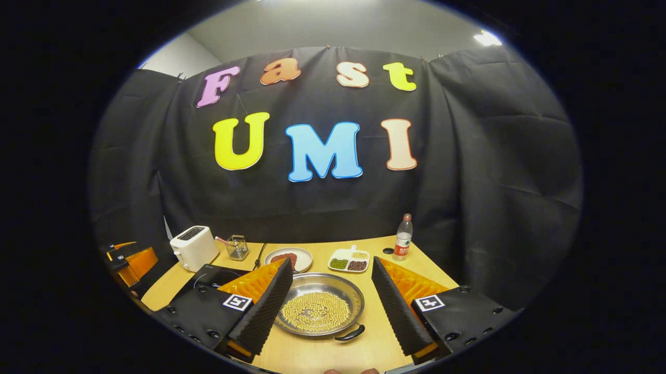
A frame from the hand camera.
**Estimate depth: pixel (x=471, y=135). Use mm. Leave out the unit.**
612

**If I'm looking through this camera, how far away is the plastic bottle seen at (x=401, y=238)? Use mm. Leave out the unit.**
599

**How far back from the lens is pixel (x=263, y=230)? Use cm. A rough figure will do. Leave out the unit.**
81

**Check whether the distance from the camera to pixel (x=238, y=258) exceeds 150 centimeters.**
no

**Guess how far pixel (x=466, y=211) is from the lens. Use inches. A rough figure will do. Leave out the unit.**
26

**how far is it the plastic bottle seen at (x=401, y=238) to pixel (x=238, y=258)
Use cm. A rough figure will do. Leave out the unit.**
72

